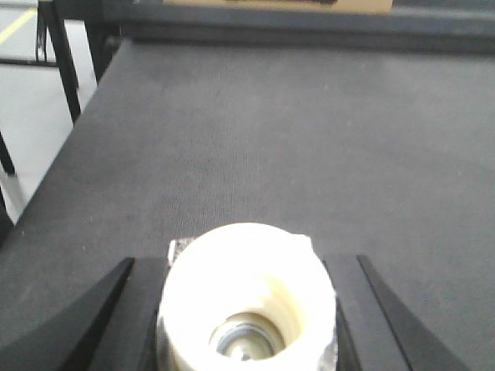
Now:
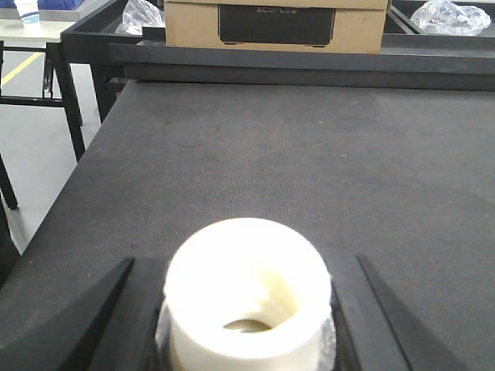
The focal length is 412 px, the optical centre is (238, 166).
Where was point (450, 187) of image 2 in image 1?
[460, 157]
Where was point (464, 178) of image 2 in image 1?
[475, 148]
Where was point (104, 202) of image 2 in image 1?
[100, 170]
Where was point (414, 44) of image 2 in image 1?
[426, 4]
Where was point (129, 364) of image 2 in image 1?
on the gripper
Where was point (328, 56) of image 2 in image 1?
[335, 16]
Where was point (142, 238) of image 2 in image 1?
[139, 209]
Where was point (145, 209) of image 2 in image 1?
[142, 179]
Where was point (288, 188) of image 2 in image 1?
[291, 157]
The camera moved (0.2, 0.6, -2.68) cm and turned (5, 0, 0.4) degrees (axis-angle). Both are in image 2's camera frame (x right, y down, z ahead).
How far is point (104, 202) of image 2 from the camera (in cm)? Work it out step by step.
In image 1: (100, 170)
Lens distortion: small
With the camera's turn undone = (100, 170) rotated by (-5, 0, -0.4) degrees = (99, 207)
Disparity in x = 99 - 104 = -5 px, too small to triangulate
Depth by eye ≈ 58.5 cm
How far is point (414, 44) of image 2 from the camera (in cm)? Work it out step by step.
In image 1: (426, 4)
Lens distortion: small
With the camera's turn undone = (426, 4) rotated by (-5, 0, -0.4) degrees = (419, 43)
Disparity in x = 419 - 414 = 5 px, too small to triangulate
Depth by eye ≈ 107.6 cm
